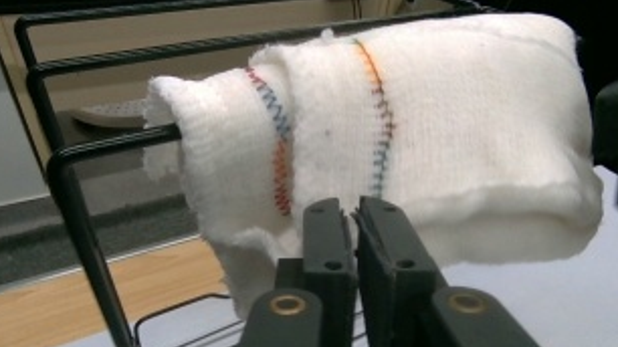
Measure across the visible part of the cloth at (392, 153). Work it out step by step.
True size ≈ 13.4 cm
Edges: (183, 193), (590, 117)
Apparent size = sqrt((590 - 183)^2 + (193 - 117)^2) = 414 px
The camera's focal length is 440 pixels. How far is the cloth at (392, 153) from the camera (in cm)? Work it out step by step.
Distance from the camera = focal length * true size / apparent size = 440 * 13.4 / 414 = 14.2 cm
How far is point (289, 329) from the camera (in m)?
0.06
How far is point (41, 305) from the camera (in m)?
0.40
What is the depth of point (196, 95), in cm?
12.2
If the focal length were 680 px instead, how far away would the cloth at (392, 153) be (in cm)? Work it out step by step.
Distance from the camera = focal length * true size / apparent size = 680 * 13.4 / 414 = 22.0 cm
